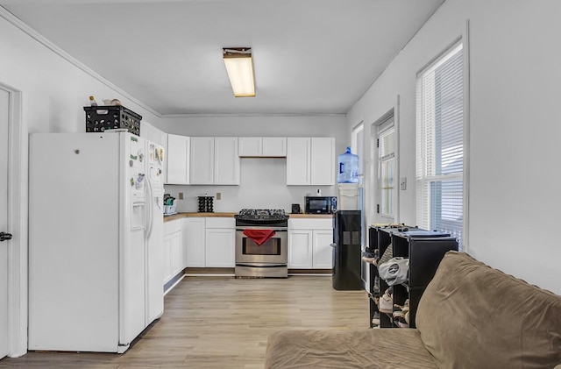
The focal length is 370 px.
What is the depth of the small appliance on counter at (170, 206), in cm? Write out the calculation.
Edge pixels: (169, 193), (169, 215)
Real size: about 32.9 cm
Size in pixels = 215 - 193 = 22 px
Depth = focal length * real size / size in pixels = 370 * 32.9 / 22 = 553.3 cm
